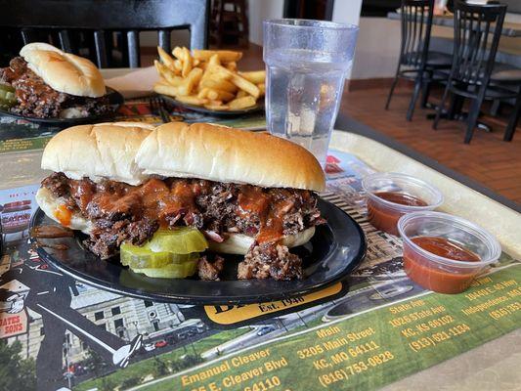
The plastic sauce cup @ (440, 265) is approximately 0.068 metres in width.
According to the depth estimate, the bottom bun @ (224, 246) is 0.426 metres from the camera.
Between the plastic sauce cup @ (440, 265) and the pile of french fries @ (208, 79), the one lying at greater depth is the pile of french fries.
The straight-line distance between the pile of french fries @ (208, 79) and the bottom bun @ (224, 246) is 0.312 metres.
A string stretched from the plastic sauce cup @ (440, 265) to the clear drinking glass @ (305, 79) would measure 0.248 metres.
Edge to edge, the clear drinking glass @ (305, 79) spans 0.075 metres.
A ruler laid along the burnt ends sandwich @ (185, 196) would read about 0.202 metres.
